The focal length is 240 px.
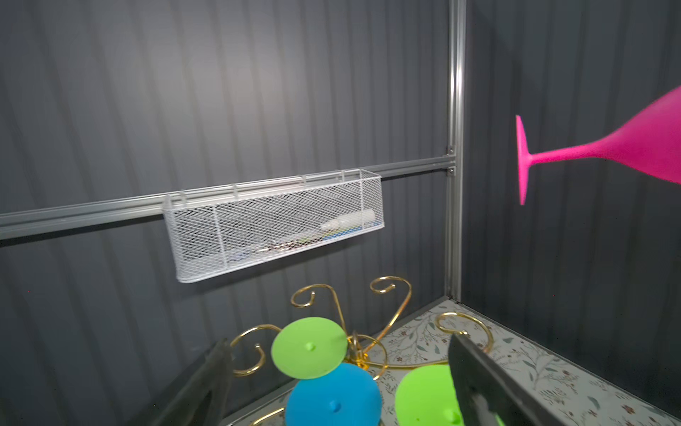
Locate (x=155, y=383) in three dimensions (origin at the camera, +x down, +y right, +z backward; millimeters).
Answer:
(311, -362, -466)

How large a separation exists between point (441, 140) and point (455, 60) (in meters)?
0.219

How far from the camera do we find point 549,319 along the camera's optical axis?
0.640m

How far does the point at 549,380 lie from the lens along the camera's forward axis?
528 mm

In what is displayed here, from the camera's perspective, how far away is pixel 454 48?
709 millimetres

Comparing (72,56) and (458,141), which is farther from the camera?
(458,141)

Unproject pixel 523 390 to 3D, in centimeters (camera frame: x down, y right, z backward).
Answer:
(4.6, 5.1, -6.6)

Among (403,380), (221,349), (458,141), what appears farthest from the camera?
(458,141)

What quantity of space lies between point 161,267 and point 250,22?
0.460 metres

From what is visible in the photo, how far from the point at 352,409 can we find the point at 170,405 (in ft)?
0.535

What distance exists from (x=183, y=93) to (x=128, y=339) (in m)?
0.425

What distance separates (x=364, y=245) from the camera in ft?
2.205

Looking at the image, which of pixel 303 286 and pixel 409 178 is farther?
pixel 409 178

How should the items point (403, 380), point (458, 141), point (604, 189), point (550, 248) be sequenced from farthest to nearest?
point (458, 141), point (550, 248), point (604, 189), point (403, 380)

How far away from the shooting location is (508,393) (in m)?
0.064

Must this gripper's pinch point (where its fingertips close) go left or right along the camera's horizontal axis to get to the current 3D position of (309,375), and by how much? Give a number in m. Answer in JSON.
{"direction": "left", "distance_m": 0.027}

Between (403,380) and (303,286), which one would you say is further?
(303,286)

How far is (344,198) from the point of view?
0.488 meters

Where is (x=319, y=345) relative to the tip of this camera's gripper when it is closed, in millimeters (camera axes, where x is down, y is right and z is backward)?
(76, -21, -152)

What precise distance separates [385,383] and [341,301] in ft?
0.672

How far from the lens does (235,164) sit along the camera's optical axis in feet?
1.562

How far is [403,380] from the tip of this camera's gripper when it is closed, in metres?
0.120

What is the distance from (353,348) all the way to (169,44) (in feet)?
1.690

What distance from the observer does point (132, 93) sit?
1.264 ft

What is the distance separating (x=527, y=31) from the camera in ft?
1.872

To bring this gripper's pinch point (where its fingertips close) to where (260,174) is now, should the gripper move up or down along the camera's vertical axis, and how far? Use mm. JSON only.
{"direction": "up", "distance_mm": 127}

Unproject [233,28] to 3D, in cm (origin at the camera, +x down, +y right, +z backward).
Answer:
(-31.6, -19.7, -43.7)
